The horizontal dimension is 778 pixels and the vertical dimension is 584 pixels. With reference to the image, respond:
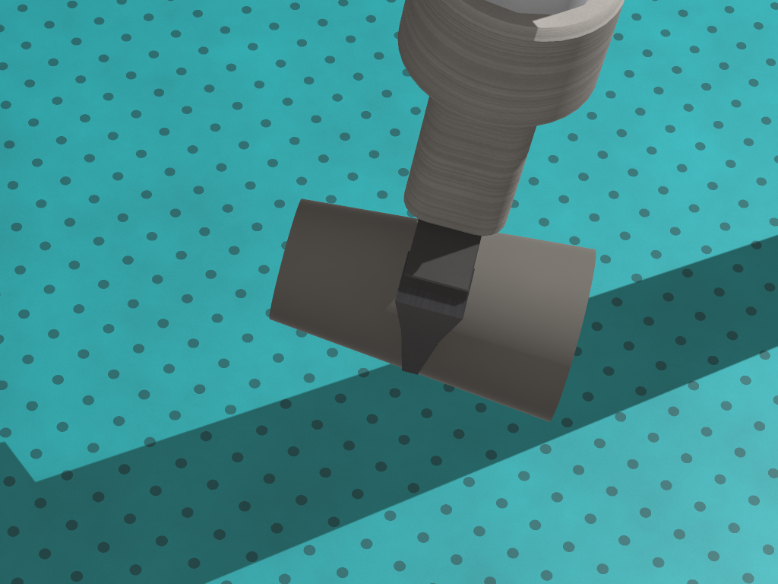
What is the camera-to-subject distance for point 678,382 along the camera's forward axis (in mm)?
1191

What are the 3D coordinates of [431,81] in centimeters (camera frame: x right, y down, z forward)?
(1.3, -6.7, 71.1)

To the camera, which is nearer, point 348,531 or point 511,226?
point 348,531

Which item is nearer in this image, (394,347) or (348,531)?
(394,347)

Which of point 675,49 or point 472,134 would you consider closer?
point 472,134

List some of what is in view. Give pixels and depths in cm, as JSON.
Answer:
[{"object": "cup", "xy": [497, 327], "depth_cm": 80.5}]

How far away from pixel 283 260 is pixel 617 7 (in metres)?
0.18

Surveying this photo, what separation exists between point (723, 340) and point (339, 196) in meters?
0.23

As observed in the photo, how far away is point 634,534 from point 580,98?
0.46 m

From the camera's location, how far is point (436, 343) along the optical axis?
30.82 inches

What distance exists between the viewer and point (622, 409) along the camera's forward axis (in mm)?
1179

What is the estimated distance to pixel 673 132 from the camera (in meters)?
1.29

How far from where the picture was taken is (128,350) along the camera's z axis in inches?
46.40

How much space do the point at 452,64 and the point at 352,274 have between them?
5.20 inches

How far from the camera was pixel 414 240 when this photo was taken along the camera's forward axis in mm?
762

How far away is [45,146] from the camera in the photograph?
125.3 centimetres

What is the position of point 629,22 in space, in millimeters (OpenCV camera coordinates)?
(144, -161, 1338)

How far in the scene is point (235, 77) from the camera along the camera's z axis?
50.86 inches
